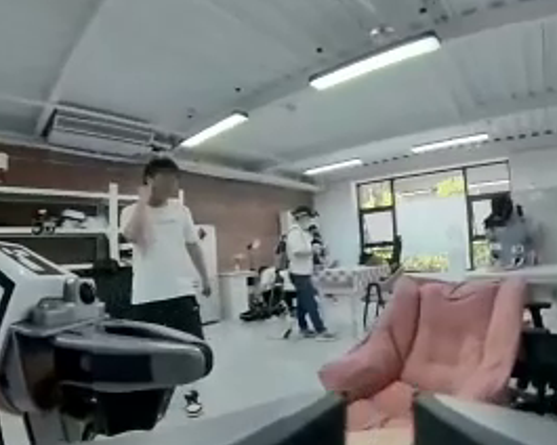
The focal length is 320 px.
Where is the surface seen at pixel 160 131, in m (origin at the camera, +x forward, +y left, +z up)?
(4.781, 1.774, 1.339)

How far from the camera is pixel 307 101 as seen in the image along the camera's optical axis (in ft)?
13.10

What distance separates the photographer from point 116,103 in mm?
3867

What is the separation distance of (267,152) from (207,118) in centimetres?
141.3

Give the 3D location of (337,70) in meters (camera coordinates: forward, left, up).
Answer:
(2.580, -0.451, 1.318)

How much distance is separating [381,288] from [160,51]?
130.71 inches

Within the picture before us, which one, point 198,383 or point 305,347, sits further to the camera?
point 305,347

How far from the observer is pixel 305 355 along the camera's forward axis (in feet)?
10.10

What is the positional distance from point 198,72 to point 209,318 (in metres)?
3.60

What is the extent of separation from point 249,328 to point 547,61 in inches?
202.50

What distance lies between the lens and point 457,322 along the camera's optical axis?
3.803ft

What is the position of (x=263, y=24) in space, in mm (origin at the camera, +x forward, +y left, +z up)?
(2560, 200, 1685)

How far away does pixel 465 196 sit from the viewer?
4459mm

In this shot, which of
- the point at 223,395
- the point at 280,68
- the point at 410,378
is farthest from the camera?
the point at 280,68

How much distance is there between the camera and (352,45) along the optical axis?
278.5 cm

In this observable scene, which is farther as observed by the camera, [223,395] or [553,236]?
[553,236]

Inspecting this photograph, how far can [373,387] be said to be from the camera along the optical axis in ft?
3.60

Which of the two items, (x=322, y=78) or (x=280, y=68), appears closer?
(x=322, y=78)

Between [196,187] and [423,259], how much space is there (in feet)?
13.19

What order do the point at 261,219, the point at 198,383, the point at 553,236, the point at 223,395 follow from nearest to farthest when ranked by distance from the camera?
the point at 223,395, the point at 198,383, the point at 553,236, the point at 261,219

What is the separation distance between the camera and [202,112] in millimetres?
4305

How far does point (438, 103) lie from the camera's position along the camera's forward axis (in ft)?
12.46

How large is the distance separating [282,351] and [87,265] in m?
2.67
